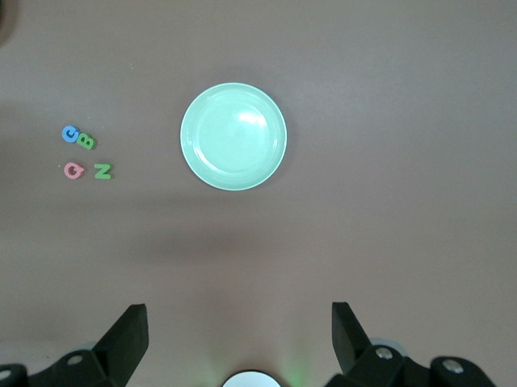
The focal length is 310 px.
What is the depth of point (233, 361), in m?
0.690
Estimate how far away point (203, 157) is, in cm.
60.6
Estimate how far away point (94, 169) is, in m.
0.624
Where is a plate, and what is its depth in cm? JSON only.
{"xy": [234, 132], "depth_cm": 60.1}
